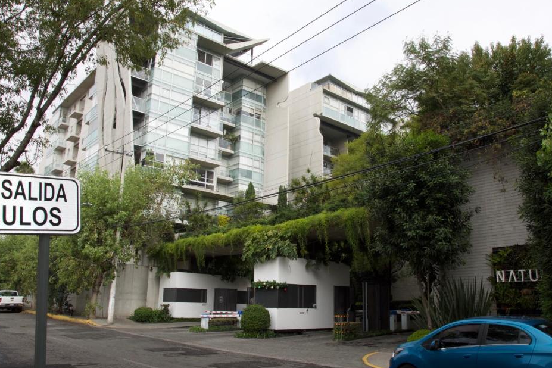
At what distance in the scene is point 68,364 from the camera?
12.1 metres

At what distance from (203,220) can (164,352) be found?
57.7 ft

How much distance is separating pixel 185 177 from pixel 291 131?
24.5 metres

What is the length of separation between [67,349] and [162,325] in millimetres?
11940

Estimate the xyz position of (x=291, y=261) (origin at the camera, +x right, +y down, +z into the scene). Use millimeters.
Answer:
(757, 3746, 22346)

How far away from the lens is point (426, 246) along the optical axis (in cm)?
1457

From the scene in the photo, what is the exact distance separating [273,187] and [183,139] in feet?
37.9

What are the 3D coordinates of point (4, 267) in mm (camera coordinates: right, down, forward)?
(-25113, 7745, 43209)

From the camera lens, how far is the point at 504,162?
1645 cm

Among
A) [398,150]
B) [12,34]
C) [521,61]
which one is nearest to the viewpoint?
[12,34]

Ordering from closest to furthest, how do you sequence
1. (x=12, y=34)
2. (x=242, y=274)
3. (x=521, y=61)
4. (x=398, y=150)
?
(x=12, y=34) → (x=398, y=150) → (x=521, y=61) → (x=242, y=274)

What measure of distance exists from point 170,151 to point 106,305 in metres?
14.1

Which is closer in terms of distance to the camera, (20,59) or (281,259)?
(20,59)

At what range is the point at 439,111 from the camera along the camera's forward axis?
18096mm

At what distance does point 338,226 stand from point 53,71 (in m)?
13.2

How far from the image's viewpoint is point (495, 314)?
15.8 m

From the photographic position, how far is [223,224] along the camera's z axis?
30.9 meters

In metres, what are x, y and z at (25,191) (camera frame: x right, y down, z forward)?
(-1.92, 0.06, 3.58)

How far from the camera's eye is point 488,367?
7.82 metres

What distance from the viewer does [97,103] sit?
42.6m

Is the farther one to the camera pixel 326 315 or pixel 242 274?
pixel 242 274

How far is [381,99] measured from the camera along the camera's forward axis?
19.7m

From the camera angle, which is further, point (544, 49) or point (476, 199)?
point (544, 49)
